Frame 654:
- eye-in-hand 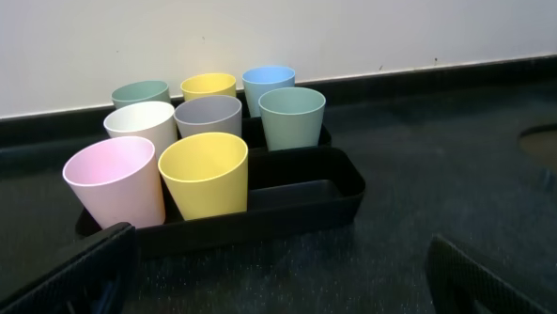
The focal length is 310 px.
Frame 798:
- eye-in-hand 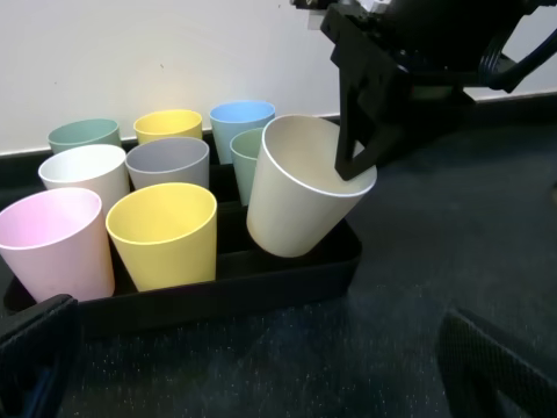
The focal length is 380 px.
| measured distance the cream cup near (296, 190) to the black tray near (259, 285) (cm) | 8.6 |
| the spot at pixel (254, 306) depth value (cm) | 28.0 |
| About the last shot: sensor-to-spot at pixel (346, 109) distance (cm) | 22.2 |
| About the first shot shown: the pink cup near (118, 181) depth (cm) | 22.7 |
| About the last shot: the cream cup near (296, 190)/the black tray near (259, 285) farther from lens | black tray |
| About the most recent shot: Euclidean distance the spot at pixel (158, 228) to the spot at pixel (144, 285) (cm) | 4.8 |
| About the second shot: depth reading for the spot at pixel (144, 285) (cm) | 24.8 |
